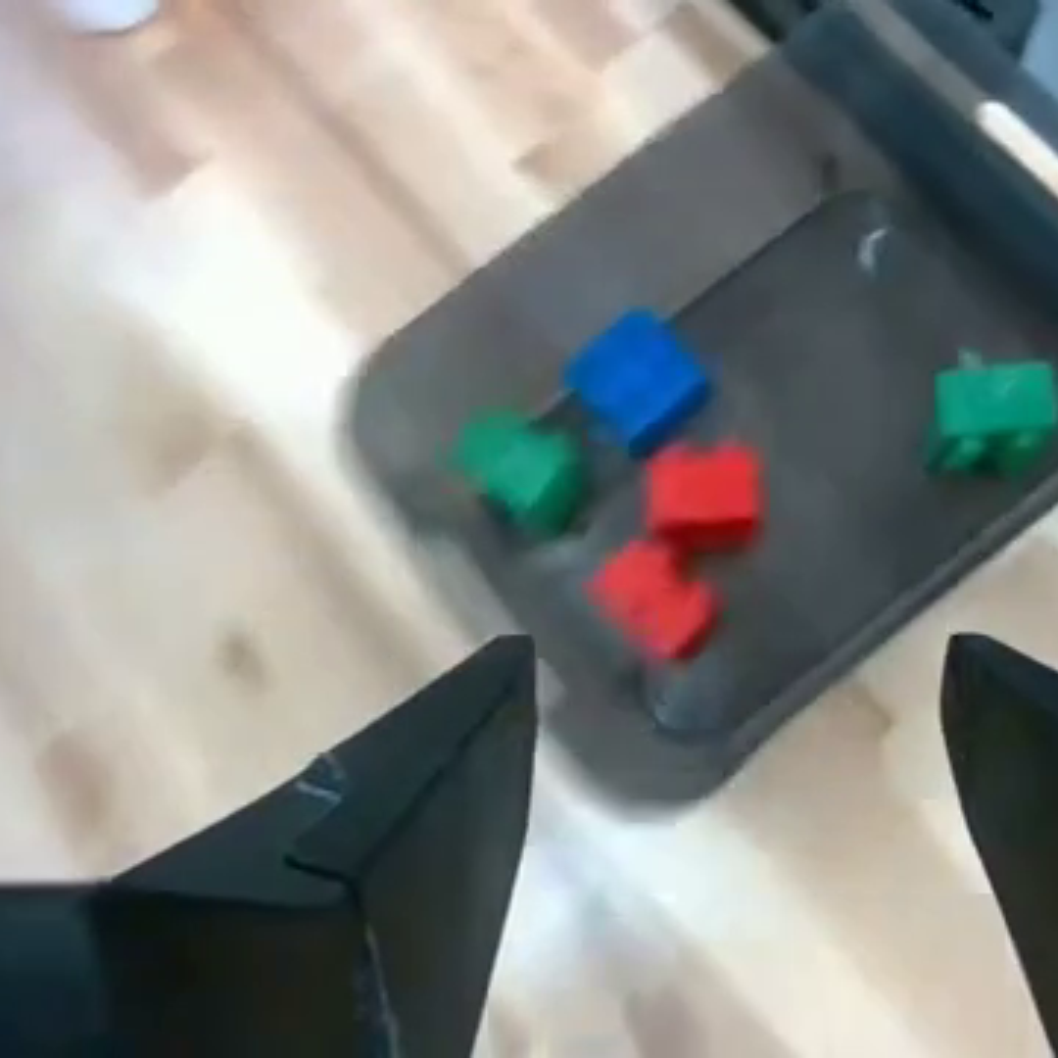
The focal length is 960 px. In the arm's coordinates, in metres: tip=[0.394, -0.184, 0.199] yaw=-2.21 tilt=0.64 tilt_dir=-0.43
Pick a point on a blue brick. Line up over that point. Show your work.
Blue brick: pixel (633, 371)
Going straight down, the gripper lands at: (799, 747)
Offset right in the picture ≈ -0.048 m
Offset up in the picture ≈ 0.113 m
Picture right, in the arm's axes = (cos(yaw), sin(yaw)) = (cos(-2.21), sin(-2.21)) = (-0.597, -0.803)
Picture up, in the arm's axes = (-sin(yaw), cos(yaw)) = (0.803, -0.597)
Move = offset right × picture right + offset up × picture up = -0.048 × (-0.597, -0.803) + 0.113 × (0.803, -0.597) = (0.119, -0.029) m
Target = tip + move = (0.394, -0.184) + (0.119, -0.029) = (0.513, -0.213) m
Distance to move = √(0.119² + (-0.029)²) = 0.122 m
Already lined up (within 0.02 m)? 0.122 ≥ 0.02, so no
